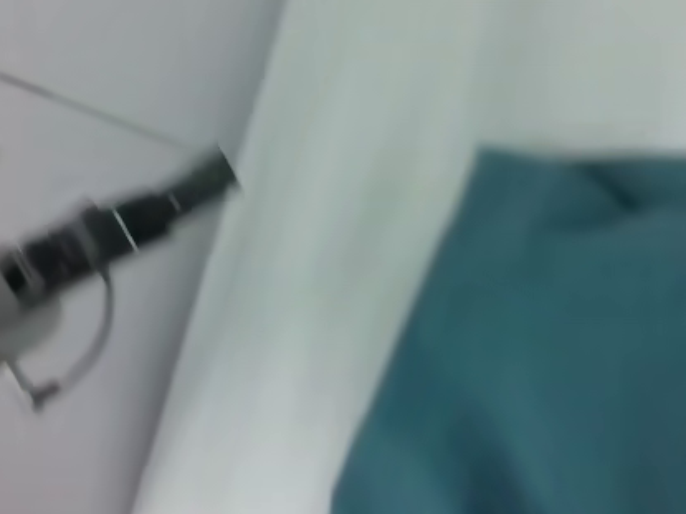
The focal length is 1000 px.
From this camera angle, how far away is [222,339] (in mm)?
868

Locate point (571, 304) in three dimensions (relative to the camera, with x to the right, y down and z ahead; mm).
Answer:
(90, 19, 394)

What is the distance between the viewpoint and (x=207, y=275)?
97.6 centimetres

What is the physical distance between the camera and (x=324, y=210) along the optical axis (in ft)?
2.430

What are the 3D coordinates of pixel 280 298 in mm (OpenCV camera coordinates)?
(-48, 32, 770)

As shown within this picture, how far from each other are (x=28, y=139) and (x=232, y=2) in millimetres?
246

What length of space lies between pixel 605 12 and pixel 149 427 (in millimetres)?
655

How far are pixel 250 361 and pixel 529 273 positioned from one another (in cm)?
39.3

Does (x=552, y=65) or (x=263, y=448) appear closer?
(x=552, y=65)

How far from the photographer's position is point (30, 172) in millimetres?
949

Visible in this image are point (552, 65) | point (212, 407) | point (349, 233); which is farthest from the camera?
point (212, 407)

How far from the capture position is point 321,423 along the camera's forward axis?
2.063 feet

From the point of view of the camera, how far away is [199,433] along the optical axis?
2.775 feet

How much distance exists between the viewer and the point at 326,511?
1.919 ft

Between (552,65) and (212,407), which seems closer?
(552,65)

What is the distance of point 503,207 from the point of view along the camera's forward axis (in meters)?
0.487

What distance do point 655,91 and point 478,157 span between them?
13.1 centimetres

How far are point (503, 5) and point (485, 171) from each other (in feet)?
0.374

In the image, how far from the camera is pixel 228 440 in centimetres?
77.9

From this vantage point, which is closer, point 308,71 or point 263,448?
point 263,448

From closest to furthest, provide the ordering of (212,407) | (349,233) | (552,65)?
(552,65) < (349,233) < (212,407)

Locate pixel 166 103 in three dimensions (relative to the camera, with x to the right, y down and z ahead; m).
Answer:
(-0.176, -0.153, 0.996)

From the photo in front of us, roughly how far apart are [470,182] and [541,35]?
8.5 cm
